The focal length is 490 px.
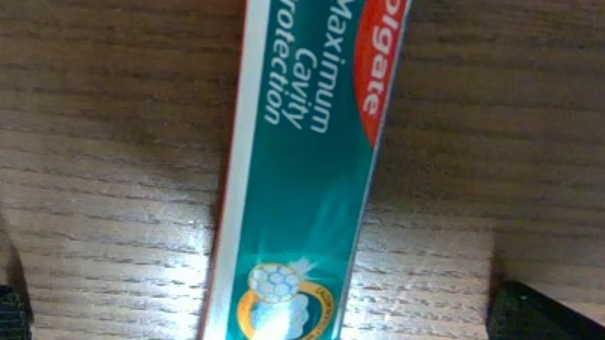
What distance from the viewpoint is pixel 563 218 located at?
0.312ft

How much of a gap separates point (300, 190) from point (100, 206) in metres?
0.042

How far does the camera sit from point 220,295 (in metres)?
0.077

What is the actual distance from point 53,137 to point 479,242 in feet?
0.259

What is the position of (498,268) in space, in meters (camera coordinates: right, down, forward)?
(0.037, 0.018, 0.098)

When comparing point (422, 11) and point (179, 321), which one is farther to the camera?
point (179, 321)

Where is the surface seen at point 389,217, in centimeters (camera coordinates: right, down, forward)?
(1.5, 0.8, 9.2)

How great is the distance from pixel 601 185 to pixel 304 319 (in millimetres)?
58

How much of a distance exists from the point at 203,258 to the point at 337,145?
0.138ft

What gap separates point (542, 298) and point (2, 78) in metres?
0.099

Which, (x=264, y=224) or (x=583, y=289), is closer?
(x=264, y=224)

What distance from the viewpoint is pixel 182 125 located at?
8.1 cm

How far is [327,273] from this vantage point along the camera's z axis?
2.87 inches

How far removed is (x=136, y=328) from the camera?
9.7cm

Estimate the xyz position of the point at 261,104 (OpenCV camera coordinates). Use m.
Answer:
(-0.005, -0.008, 0.061)

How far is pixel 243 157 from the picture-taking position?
2.58 inches

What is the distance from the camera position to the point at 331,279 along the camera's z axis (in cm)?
7.4

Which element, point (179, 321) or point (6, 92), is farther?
point (179, 321)

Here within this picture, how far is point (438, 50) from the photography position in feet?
0.263

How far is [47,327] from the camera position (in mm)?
95

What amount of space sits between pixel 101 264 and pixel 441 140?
6.6 centimetres
